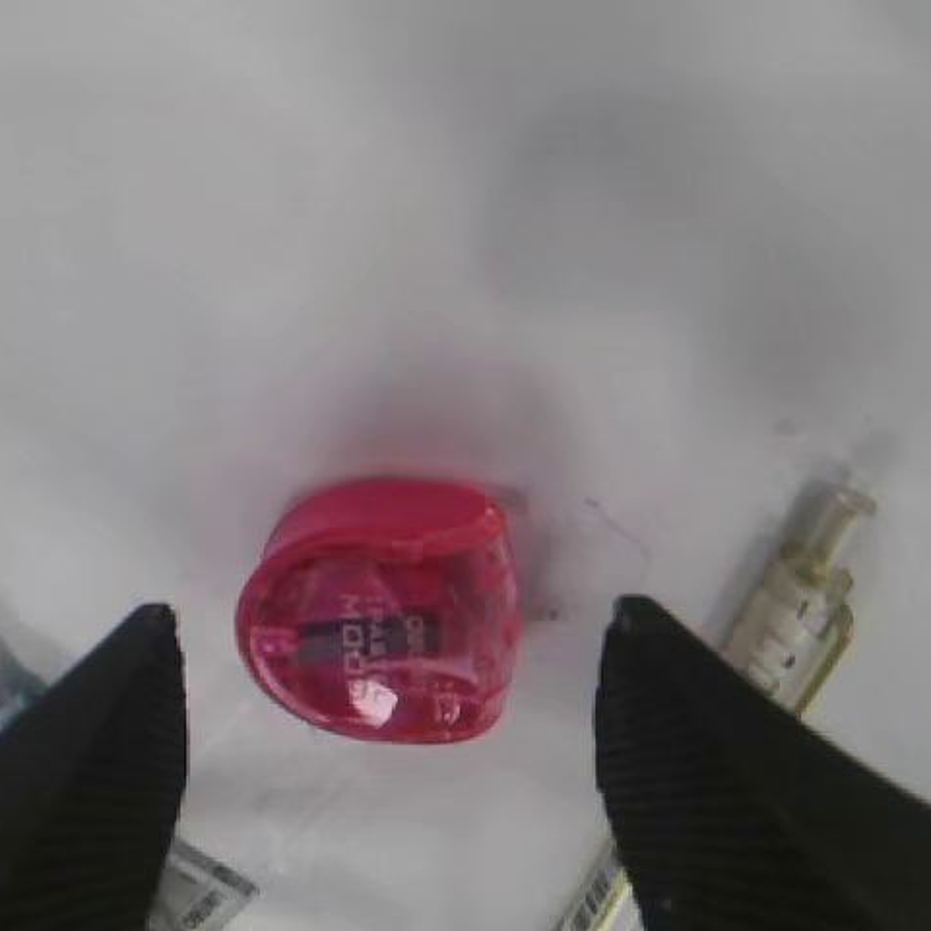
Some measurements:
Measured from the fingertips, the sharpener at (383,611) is 0.5 inches away.
